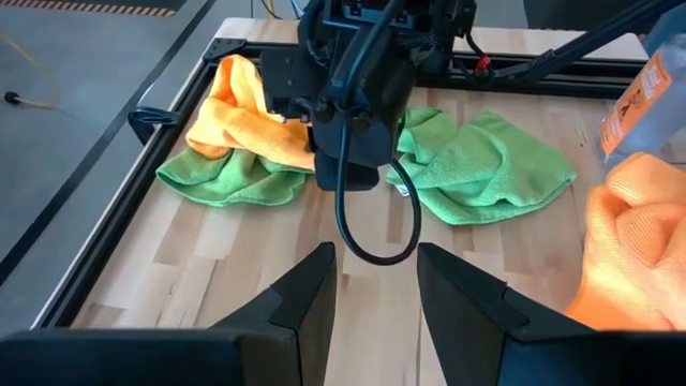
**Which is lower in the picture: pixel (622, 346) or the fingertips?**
pixel (622, 346)

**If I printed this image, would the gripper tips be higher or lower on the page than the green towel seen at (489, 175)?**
lower

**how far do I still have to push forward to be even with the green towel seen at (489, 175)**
0.292 metres

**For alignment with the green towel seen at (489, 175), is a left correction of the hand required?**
no

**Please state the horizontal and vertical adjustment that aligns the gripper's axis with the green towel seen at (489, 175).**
right by 0.155 metres / down by 0.059 metres

